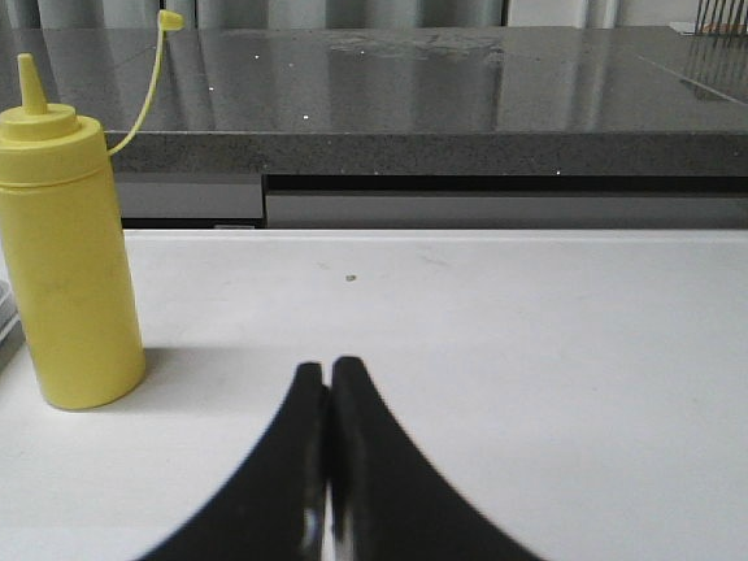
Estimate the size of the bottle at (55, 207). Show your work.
Actual size ≈ 19.8 cm
Opposite edges: (21, 54), (99, 404)
Size in the image = √((99 - 21)² + (404 - 54)²) = 359 px
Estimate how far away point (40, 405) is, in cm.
38.3
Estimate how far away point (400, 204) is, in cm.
60.0
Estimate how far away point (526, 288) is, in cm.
50.1
